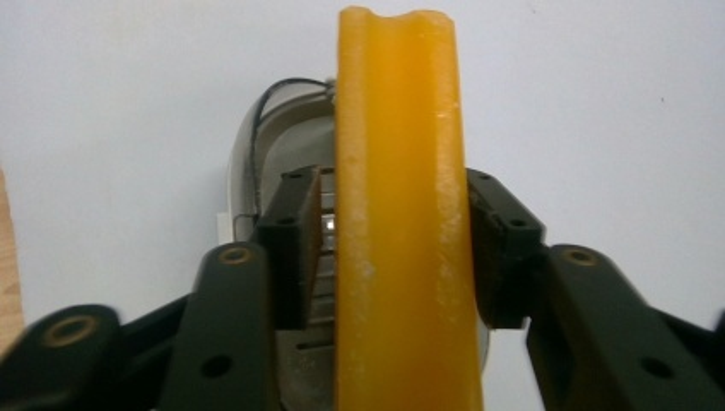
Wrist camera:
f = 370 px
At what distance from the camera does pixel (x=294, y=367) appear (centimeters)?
14 centimeters.
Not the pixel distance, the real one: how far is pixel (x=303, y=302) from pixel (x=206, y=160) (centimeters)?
Close to 11 centimeters.
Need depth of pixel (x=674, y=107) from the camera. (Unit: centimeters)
Pixel (x=674, y=107) sits about 24 centimeters away.
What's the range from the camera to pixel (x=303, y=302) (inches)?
Close to 3 inches.
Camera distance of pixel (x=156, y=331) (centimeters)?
About 7 centimeters.
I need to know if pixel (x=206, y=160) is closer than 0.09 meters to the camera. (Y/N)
N
